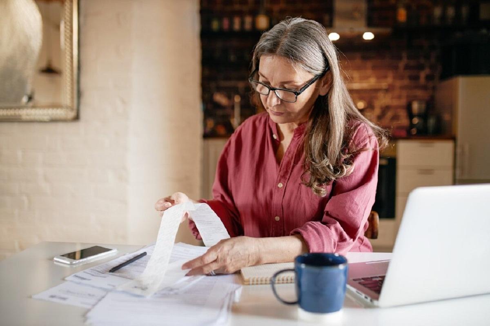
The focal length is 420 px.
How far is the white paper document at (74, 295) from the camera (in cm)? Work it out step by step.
Opposite edges: (32, 297), (107, 290)
Real size ≈ 14.7 cm
Size in pixels = √((107 - 32)² + (297 - 290)²) = 75 px
Depth = focal length × real size / size in pixels = 420 × 14.7 / 75 = 82.3 cm
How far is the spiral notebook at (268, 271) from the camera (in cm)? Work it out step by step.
Opposite edges: (241, 276), (292, 273)
Real size ≈ 11.0 cm
Size in pixels = √((292 - 241)² + (276 - 273)²) = 51 px
Depth = focal length × real size / size in pixels = 420 × 11.0 / 51 = 90.6 cm
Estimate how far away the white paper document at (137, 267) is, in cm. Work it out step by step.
Opposite edges: (65, 280), (207, 248)
Real size ≈ 33.3 cm
Size in pixels = √((207 - 65)² + (280 - 248)²) = 146 px
Depth = focal length × real size / size in pixels = 420 × 33.3 / 146 = 95.8 cm
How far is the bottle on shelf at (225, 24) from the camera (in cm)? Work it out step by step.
Opposite edges: (225, 17), (225, 31)
Real size ≈ 14.1 cm
Size in pixels = 31 - 17 = 14 px
Depth = focal length × real size / size in pixels = 420 × 14.1 / 14 = 423.0 cm
